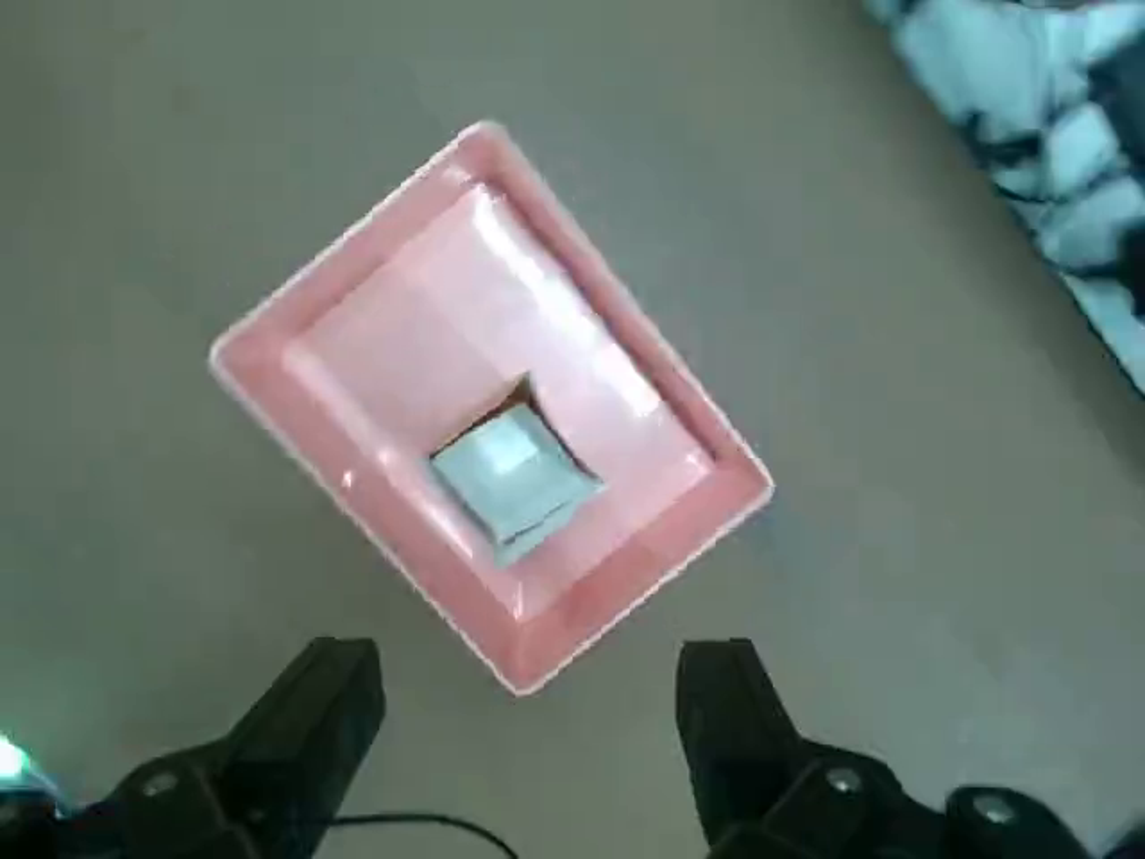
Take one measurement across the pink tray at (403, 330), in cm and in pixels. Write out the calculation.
Actual size ≈ 32.0 cm
Edge pixels: (344, 234), (644, 602)
Apparent size = √((644 - 344)² + (602 - 234)²) = 475 px
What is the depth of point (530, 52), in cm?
53.0
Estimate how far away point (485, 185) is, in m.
0.538
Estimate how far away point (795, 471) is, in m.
0.589
